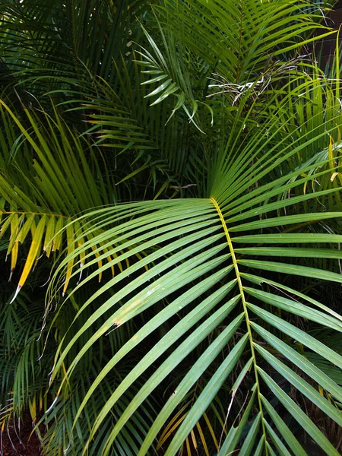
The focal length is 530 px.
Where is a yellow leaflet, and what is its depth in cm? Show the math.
Position in the image: (69, 252)
Endpoints: (63, 295), (71, 223)
Span in the image = √((71 − 63)² + (295 − 223)²) = 72 px
Physical span ≈ 21.7 cm
Depth = focal length × physical span / span in the image = 530 × 21.7 / 72 = 159.7 cm
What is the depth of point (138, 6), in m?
2.056
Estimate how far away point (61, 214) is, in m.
1.747
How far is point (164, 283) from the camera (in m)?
1.173
